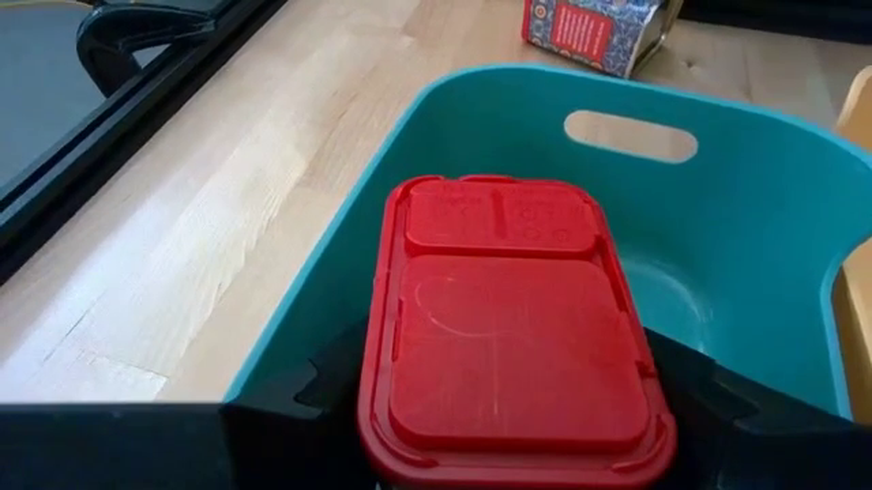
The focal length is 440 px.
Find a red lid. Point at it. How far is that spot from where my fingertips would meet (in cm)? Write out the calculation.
Where the fingertips would meet: at (481, 326), depth ≈ 11.0 cm
Red lid: at (512, 396), depth ≈ 6.5 cm
Forward = object depth - fingertip depth = 6.5 - 11.0 = -4.5 cm
Right of the fingertips ≈ 0.1 cm
Down from the fingertips ≈ 0.3 cm
Distance = √(forward² + right² + down²) = √((-4.5)² + 0.1² + 0.3²) = 4.5 cm
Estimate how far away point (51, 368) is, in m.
0.181
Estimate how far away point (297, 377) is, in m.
0.067
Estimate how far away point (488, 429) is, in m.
0.061
